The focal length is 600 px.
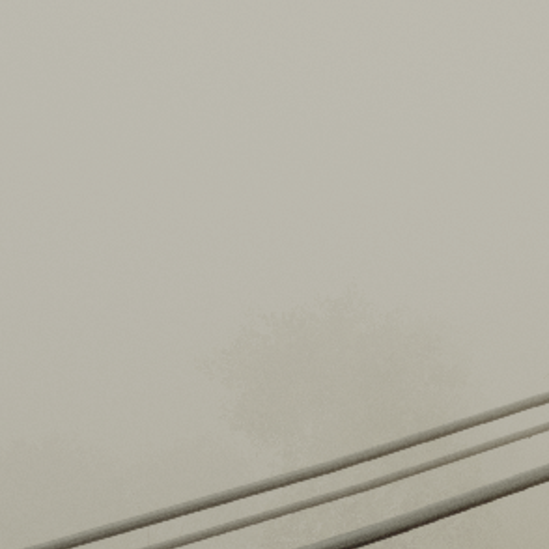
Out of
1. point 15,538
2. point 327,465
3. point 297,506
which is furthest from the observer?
point 15,538

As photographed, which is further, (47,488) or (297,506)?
(47,488)

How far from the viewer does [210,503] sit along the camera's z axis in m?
3.70

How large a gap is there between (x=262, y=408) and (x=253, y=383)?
1.91 metres

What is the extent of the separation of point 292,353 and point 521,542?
19105mm

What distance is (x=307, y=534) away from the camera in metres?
30.6

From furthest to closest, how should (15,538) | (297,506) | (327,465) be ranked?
1. (15,538)
2. (297,506)
3. (327,465)

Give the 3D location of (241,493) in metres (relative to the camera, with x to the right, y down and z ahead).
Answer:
(-0.19, 1.42, 3.70)

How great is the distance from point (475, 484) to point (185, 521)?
31279 mm

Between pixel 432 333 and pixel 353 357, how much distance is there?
17.9 meters

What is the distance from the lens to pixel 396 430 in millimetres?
28487

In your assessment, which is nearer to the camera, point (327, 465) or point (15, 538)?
point (327, 465)

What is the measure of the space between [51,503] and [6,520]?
11.0 feet

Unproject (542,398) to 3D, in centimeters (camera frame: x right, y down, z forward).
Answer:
(186, 90, 380)
